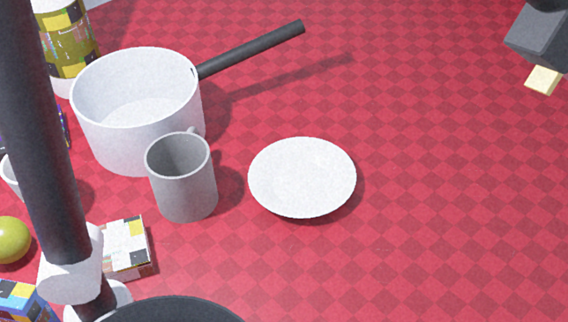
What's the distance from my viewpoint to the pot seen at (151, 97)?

About 35.3 inches from the camera.

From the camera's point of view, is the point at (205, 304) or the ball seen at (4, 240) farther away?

I think the ball seen at (4, 240).

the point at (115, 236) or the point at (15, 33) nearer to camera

The point at (15, 33) is closer to the camera.

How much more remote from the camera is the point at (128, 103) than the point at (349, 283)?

9.0 inches more distance.

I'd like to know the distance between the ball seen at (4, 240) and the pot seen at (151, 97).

About 12.7 inches apart.

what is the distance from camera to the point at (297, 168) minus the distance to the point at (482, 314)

The point at (297, 168) sits 6.2 inches further back.

